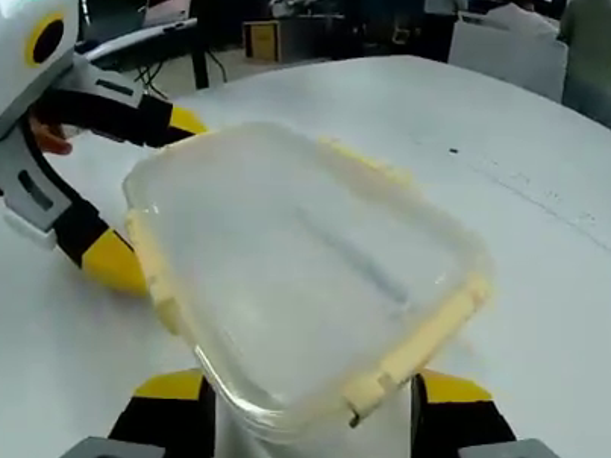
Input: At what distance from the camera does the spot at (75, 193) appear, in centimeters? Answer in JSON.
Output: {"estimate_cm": 13.1}
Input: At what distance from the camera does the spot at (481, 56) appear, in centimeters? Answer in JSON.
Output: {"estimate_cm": 95.0}
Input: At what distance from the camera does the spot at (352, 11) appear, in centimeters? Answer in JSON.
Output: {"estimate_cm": 421.9}
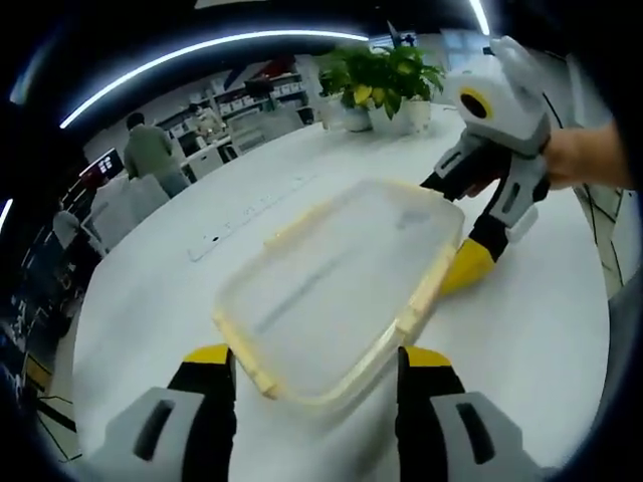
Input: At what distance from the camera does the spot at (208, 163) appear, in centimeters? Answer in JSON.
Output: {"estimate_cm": 229.6}
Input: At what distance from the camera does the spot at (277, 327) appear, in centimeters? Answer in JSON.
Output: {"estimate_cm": 15.7}
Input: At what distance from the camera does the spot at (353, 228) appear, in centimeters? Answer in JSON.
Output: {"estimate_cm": 21.5}
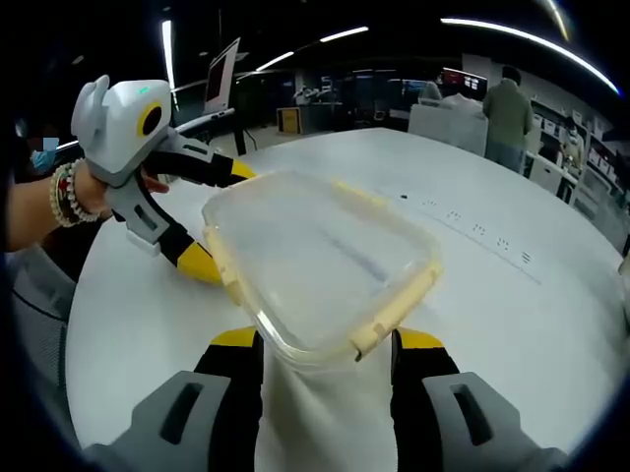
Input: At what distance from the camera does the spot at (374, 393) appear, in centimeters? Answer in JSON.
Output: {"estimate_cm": 10.3}
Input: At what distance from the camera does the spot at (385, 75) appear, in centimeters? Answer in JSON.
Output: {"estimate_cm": 361.3}
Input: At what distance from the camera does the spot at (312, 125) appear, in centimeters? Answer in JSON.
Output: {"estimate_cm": 476.0}
